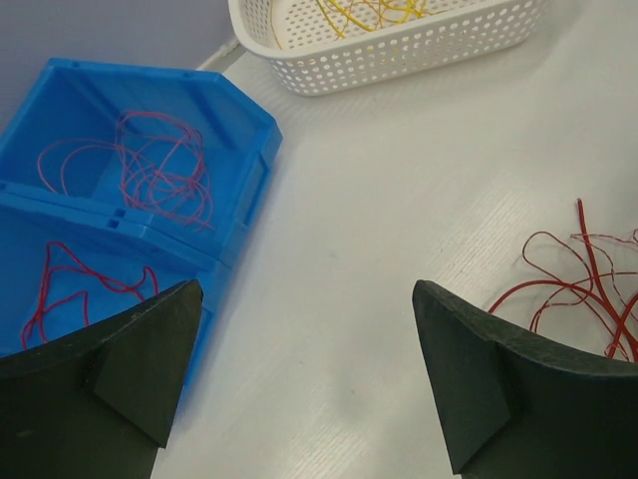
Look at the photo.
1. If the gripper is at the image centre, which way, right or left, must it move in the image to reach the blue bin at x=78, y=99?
Left.
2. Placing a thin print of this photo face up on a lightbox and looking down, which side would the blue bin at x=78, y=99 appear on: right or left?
Left.
